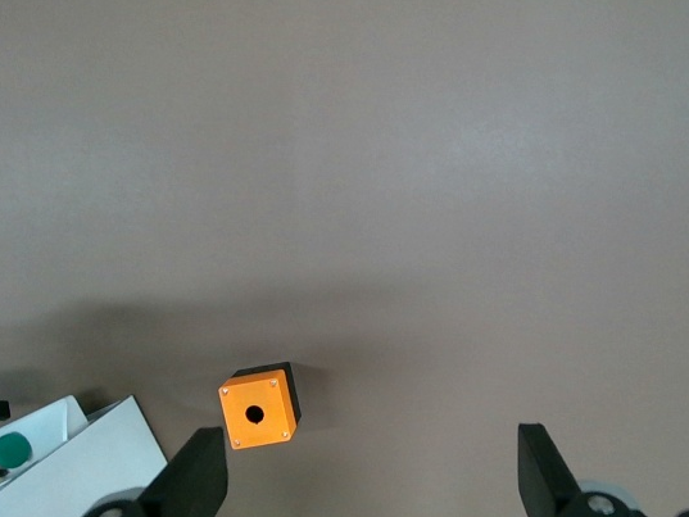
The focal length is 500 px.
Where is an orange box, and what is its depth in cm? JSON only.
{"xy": [261, 404], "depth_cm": 58.7}
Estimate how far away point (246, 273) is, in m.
0.631
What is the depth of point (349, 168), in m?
0.614
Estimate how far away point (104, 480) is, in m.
0.536
